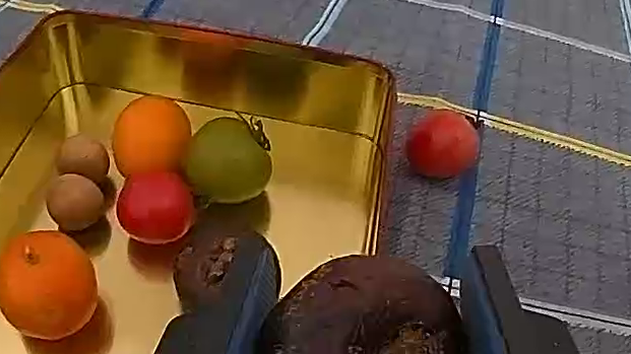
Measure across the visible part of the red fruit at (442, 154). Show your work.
Actual span ≈ 3.4 cm
Opposite edges: (442, 109), (442, 181)
Span in the image = 181 − 109 = 72 px
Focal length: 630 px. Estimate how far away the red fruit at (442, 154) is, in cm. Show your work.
Depth = focal length × actual span / span in the image = 630 × 3.4 / 72 = 29.8 cm
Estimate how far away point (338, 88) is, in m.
0.29
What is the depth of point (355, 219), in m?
0.28
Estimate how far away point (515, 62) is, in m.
0.39
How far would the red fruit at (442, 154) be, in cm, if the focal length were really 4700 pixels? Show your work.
Depth = focal length × actual span / span in the image = 4700 × 3.4 / 72 = 221.9 cm
